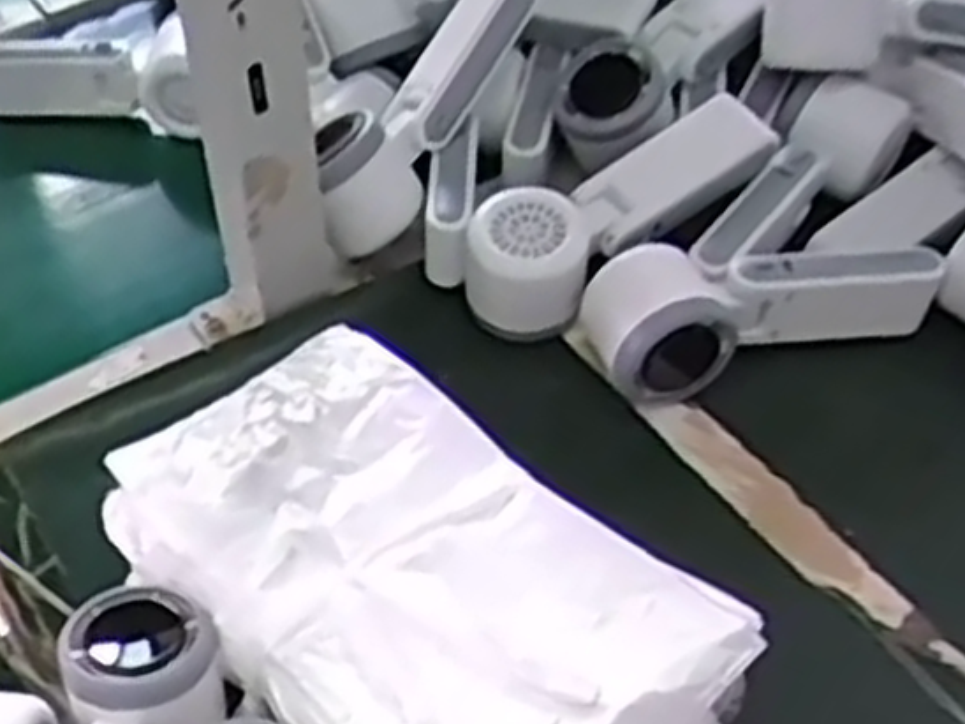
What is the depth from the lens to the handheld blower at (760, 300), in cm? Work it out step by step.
Edges: (577, 321), (921, 321)
Real size across the line of sight ~ 16.2 cm
Apparent size = 921 - 577 = 344 px
Focal length ~ 1310 px
Distance = focal length * real size / apparent size = 1310 * 16.2 / 344 = 61.7 cm
